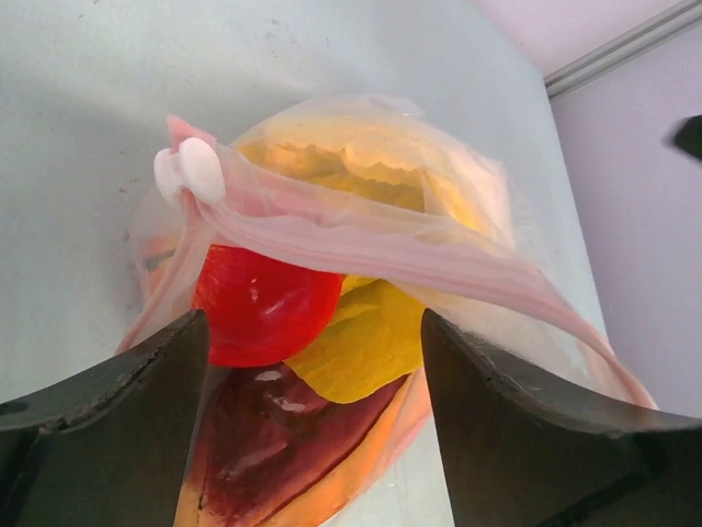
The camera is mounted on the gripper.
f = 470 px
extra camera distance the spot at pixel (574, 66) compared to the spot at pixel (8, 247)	59.5 cm
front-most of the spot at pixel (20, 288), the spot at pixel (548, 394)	the spot at pixel (548, 394)
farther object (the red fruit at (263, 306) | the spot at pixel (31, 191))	the spot at pixel (31, 191)
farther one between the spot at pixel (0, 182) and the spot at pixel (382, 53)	the spot at pixel (382, 53)
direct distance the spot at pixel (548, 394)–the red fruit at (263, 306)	9.7 cm
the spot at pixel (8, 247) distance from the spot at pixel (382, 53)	34.5 cm
